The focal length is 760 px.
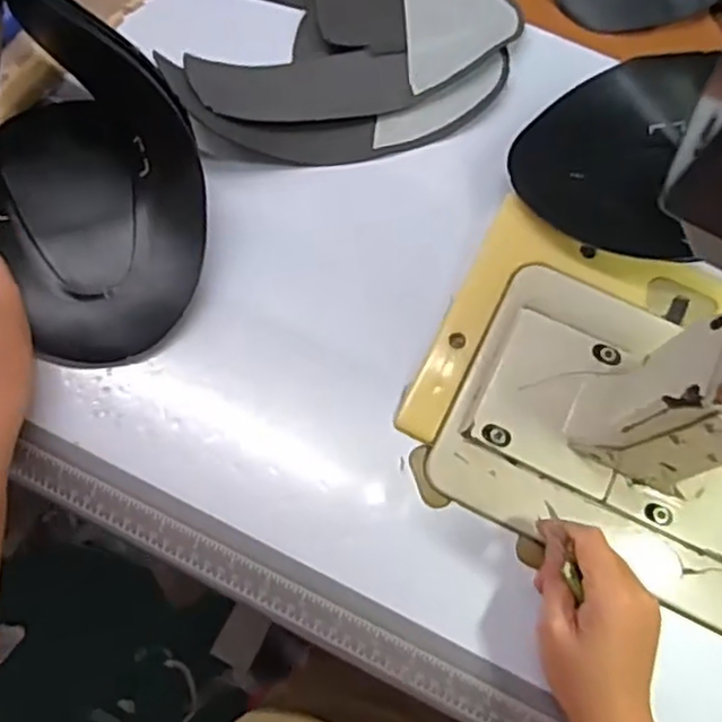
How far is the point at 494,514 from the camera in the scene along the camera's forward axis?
0.493 m

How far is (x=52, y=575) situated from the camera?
1147 mm

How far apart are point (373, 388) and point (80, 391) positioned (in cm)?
19.3

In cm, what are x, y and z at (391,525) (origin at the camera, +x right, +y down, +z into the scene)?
(1.9, 10.7, 48.7)

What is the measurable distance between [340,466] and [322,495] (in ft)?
0.075

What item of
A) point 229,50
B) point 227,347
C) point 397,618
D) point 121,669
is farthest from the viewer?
point 121,669

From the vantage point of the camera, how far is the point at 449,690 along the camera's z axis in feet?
1.513

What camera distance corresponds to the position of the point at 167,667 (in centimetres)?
111.7

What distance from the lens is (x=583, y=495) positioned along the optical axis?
19.49 inches

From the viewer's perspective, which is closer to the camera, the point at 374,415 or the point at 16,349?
the point at 16,349

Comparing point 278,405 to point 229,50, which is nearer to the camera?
point 278,405

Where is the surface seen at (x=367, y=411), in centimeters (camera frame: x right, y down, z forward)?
(0.4, 3.5, 51.3)

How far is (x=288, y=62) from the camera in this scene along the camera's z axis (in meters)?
0.628

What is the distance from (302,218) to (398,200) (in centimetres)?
7.1

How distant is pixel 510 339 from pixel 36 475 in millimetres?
330

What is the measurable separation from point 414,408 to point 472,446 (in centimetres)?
4.7

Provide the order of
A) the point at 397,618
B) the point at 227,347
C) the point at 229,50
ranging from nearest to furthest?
1. the point at 397,618
2. the point at 227,347
3. the point at 229,50

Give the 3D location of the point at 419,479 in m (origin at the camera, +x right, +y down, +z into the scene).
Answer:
(0.038, 0.079, 0.498)

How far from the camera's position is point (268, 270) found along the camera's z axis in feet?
1.733

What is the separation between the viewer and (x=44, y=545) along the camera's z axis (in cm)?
114.9

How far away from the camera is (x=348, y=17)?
2.098ft

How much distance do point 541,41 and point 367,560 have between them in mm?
457

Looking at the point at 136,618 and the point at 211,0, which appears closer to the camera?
the point at 211,0
